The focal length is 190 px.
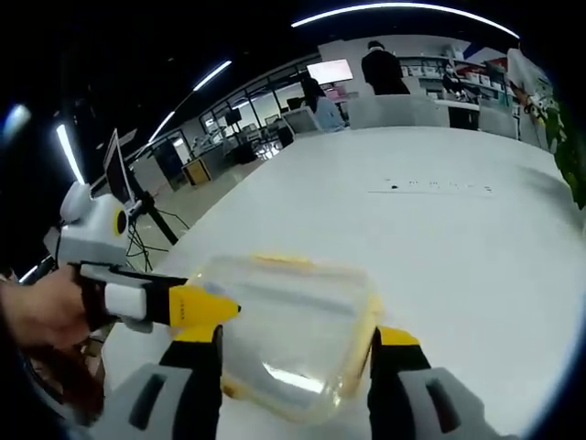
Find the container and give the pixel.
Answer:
[288, 330]

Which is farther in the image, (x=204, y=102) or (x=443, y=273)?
(x=204, y=102)

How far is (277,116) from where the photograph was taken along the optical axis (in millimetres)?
4452

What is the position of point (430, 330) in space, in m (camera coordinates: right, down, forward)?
(0.126, 0.089, 0.129)

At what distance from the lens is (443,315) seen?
0.433 ft

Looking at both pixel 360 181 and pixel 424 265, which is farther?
pixel 360 181

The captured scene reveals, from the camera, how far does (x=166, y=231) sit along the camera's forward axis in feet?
2.163

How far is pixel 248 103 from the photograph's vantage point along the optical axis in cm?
448.4

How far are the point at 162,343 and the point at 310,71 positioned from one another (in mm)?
2984

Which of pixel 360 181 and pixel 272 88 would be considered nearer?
pixel 360 181

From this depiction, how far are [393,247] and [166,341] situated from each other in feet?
1.161

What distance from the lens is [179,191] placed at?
509.8cm

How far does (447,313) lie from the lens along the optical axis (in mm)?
131

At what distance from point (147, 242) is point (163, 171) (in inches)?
128.04

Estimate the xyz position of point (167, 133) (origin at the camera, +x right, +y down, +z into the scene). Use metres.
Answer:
(-3.961, -3.155, 4.438)

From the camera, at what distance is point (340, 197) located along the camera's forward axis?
1.168 ft

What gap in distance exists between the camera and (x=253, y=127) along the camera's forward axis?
4643 mm

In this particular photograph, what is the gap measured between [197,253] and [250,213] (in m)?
0.151
